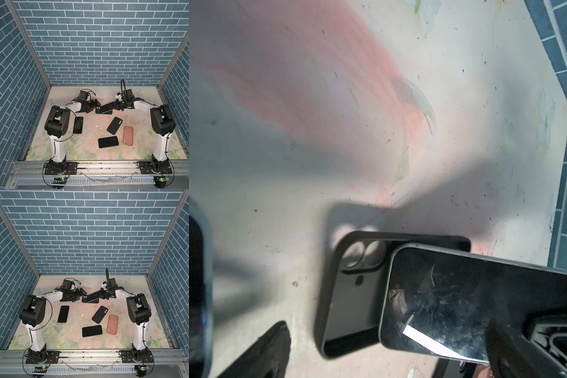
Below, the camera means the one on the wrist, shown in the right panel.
From the end effector fingertips to the phone at pixel (469,301) it is 75 millimeters.
The straight-line distance between the gripper tips and the open black case at pixel (347,295) is 50 millimeters.
